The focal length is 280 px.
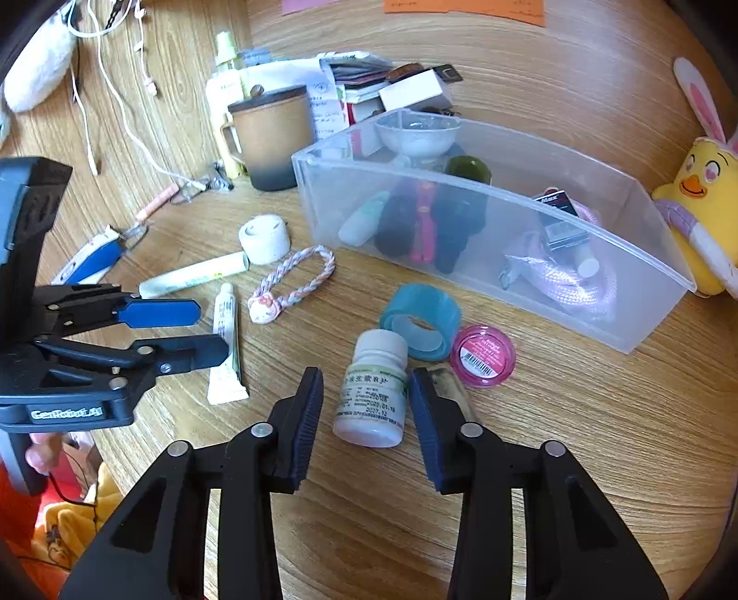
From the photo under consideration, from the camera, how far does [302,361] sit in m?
0.15

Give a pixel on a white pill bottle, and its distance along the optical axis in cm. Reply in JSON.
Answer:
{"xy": [374, 392], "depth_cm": 11.1}

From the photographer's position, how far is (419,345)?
0.14m

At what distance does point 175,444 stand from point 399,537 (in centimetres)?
9.4

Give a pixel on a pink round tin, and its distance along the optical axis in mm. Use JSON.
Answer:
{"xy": [482, 356], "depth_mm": 133}

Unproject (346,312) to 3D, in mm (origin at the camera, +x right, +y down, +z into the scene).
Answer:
(-10, 3, 174)

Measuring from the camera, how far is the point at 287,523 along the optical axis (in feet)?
0.32

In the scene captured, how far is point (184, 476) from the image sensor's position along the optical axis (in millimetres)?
54

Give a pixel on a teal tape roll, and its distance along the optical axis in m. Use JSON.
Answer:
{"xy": [419, 323], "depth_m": 0.134}

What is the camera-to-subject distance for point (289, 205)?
0.27m

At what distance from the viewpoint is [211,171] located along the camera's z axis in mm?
366

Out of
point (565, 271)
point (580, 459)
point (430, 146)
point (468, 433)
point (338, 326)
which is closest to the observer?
point (468, 433)

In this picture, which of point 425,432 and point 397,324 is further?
point 397,324

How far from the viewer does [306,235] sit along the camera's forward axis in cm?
23.3

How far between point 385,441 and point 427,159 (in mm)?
278

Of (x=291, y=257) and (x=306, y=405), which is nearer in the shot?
(x=306, y=405)

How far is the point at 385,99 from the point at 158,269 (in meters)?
0.31

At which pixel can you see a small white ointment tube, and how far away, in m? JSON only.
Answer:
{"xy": [226, 381], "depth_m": 0.145}

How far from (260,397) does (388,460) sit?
74 mm

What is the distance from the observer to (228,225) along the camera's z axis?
263mm

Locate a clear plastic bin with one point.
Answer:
(655, 277)

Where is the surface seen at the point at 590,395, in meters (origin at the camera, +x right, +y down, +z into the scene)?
(0.129, 0.050, 0.118)
